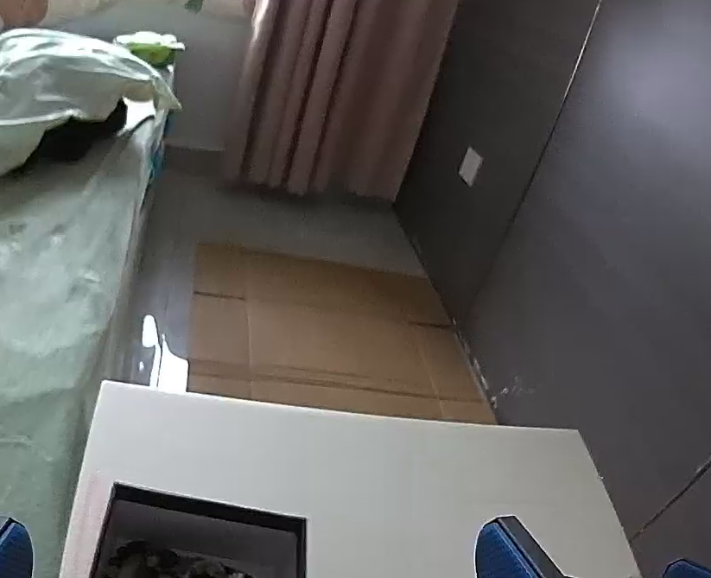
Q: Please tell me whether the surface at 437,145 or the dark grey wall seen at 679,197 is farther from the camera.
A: surface at 437,145
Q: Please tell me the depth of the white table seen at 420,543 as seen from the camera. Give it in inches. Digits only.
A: 13.1
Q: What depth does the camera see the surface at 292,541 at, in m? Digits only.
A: 0.258
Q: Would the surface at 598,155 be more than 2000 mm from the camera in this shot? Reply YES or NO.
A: NO
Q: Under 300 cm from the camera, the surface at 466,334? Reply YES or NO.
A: YES
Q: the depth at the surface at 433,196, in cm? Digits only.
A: 162.0
